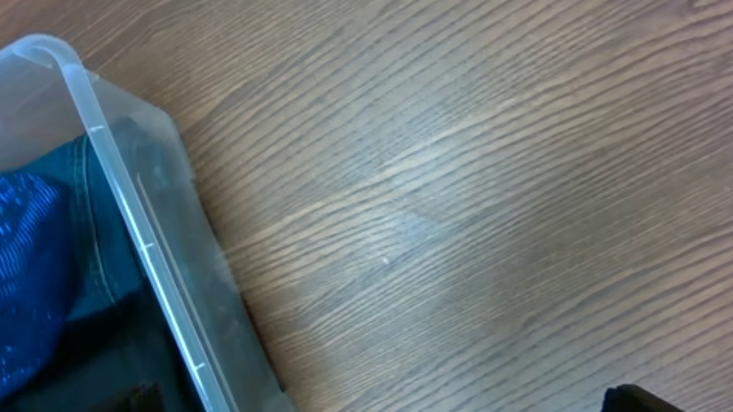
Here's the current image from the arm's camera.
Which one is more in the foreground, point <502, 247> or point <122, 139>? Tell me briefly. In the depth comparison of point <502, 247> and point <122, 139>, the closer one is point <122, 139>.
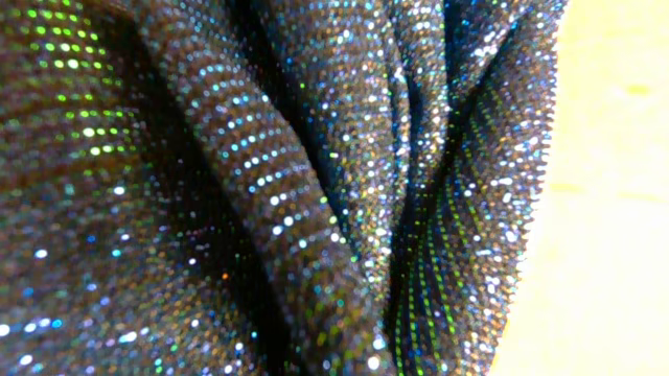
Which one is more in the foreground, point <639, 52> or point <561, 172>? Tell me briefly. In the depth comparison of point <639, 52> and point <561, 172>, the closer one is point <639, 52>.
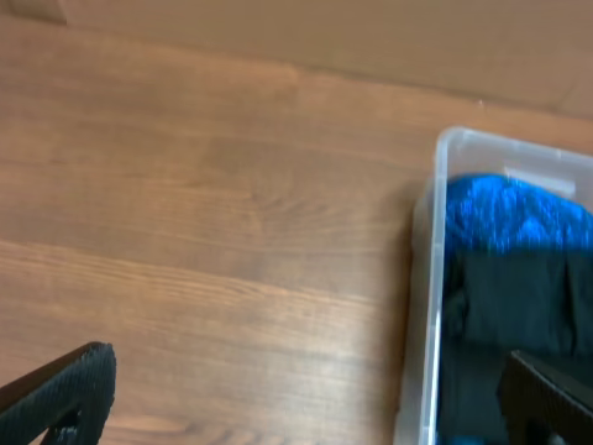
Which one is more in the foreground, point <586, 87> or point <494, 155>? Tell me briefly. In the depth comparison of point <586, 87> and point <494, 155>, the closer one is point <494, 155>.
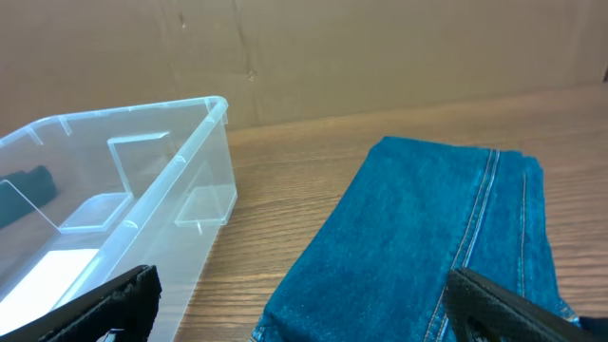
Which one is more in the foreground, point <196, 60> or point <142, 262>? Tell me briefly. In the depth comparison of point <196, 60> and point <142, 262>, the closer one is point <142, 262>.
